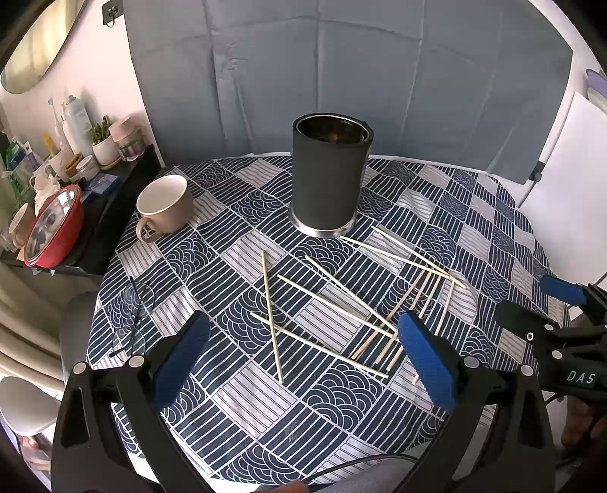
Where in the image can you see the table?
(505, 212)

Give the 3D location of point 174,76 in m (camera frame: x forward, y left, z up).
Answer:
(0.326, 0.262, 0.349)

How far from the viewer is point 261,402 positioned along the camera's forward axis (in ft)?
0.735

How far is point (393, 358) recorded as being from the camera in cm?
25.8

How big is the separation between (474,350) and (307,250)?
0.307 metres

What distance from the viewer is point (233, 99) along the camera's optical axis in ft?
1.289

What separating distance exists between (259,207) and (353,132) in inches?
8.15

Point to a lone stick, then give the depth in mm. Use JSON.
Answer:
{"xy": [270, 315], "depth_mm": 285}

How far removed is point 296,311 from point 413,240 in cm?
23.5

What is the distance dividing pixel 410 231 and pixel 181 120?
527 millimetres

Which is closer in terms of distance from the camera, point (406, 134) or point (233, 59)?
point (233, 59)

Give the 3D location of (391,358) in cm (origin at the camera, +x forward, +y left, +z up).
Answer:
(25.8, -11.3, -14.1)

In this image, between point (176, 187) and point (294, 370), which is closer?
point (294, 370)

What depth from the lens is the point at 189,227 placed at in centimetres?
37.8

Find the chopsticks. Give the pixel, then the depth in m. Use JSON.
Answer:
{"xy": [334, 303], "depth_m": 0.305}

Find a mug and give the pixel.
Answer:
(163, 207)

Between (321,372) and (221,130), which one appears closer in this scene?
(321,372)

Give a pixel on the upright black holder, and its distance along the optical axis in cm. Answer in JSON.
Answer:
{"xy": [328, 178], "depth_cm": 28.9}

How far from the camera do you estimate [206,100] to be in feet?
1.265

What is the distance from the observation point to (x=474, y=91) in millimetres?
339

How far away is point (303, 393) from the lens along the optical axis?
0.233m

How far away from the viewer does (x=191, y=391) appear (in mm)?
223
